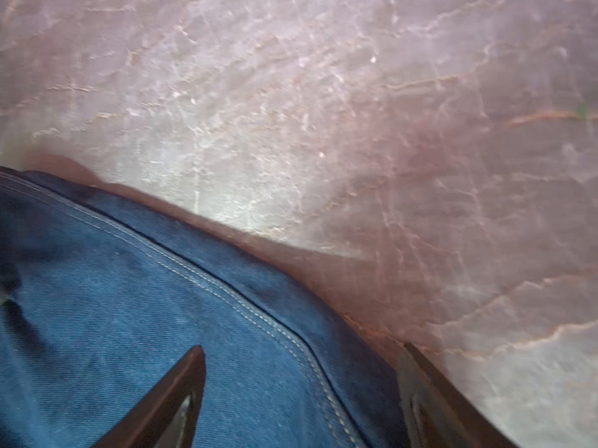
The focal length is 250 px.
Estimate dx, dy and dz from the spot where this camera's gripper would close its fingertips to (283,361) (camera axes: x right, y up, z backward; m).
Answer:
(-0.007, -0.022, -0.043)

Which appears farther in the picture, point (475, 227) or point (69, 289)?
point (69, 289)

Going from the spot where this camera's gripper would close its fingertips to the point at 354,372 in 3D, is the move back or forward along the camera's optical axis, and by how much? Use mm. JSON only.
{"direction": "forward", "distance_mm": 22}

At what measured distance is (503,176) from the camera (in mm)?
129

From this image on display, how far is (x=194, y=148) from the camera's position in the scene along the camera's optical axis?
0.608 feet

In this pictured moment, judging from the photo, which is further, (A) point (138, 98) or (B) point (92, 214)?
(A) point (138, 98)

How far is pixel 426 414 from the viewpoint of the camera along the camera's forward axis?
0.255 feet

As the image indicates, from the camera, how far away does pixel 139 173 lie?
199 mm

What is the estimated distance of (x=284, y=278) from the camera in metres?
0.147

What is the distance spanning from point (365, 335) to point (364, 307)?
0.048 ft

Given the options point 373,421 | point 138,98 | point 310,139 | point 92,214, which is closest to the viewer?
point 373,421

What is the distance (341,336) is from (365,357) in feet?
0.045

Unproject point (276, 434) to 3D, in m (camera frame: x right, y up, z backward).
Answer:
(-0.013, -0.110, -0.143)

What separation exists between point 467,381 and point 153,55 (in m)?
0.300

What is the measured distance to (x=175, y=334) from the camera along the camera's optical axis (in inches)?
6.42

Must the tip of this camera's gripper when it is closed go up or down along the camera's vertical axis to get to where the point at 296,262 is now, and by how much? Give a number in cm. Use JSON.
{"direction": "up", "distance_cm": 2.6}

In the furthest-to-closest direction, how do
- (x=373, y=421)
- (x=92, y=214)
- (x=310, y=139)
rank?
(x=92, y=214), (x=310, y=139), (x=373, y=421)

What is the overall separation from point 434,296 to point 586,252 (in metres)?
0.068

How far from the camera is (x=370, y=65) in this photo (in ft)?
0.500

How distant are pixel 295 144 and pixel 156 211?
112 mm

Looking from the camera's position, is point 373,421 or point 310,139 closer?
point 373,421

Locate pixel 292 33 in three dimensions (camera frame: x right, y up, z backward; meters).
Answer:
(-0.005, 0.122, -0.169)

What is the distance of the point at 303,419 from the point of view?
0.132 metres

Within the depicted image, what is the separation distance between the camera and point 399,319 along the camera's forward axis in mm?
138

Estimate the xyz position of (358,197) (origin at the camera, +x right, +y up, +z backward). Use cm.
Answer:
(3.6, 1.5, -14.9)

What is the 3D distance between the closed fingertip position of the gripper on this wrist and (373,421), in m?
0.044

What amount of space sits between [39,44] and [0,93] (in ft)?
0.226
